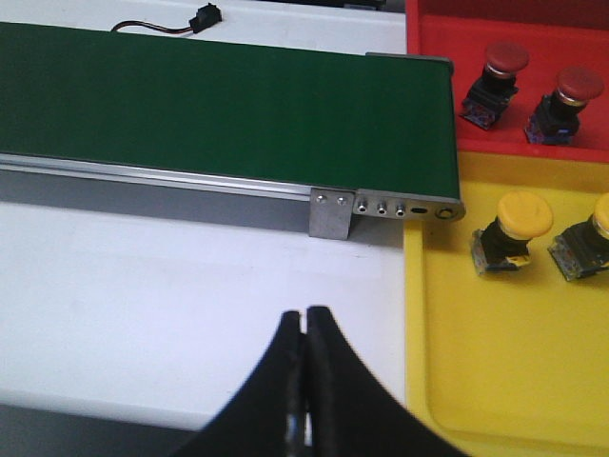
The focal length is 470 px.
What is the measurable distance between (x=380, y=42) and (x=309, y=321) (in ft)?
1.648

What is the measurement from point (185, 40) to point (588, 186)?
0.387 metres

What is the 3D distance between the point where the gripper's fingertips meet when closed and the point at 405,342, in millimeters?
230

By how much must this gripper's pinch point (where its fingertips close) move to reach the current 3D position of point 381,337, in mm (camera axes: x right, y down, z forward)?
(58, 59, 241)

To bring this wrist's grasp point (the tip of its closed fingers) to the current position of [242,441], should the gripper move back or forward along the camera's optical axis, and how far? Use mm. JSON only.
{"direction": "back", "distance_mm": 53}

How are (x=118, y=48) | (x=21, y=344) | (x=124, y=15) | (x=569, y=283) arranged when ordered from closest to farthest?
1. (x=21, y=344)
2. (x=569, y=283)
3. (x=118, y=48)
4. (x=124, y=15)

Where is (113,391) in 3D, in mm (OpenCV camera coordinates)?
(-133, 123, 334)

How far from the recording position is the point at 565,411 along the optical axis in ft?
1.075

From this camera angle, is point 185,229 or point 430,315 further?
point 185,229

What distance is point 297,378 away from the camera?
83mm

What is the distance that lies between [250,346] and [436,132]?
22.1 cm

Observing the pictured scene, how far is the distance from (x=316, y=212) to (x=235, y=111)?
0.351 ft

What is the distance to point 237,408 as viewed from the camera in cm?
7.3

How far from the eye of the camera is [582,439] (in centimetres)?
31.8

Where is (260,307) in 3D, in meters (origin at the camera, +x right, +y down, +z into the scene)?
(-0.033, 0.070, 0.369)

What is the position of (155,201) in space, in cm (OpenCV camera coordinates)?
(-13.1, -1.5, 42.1)

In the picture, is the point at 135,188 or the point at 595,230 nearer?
the point at 595,230

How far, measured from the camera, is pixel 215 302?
1.217 ft

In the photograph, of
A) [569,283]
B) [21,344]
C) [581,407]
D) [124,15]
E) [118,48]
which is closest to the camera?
[581,407]

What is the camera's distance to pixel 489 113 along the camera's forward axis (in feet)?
1.479

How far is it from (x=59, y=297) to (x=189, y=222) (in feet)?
0.382

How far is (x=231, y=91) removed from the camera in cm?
39.7

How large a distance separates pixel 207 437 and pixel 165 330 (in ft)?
1.023

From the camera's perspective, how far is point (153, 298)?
1.220ft

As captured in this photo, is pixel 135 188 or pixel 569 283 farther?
pixel 135 188

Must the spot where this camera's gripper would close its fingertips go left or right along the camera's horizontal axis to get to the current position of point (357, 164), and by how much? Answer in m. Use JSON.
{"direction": "right", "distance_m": 0.040}

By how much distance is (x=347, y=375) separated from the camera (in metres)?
0.081
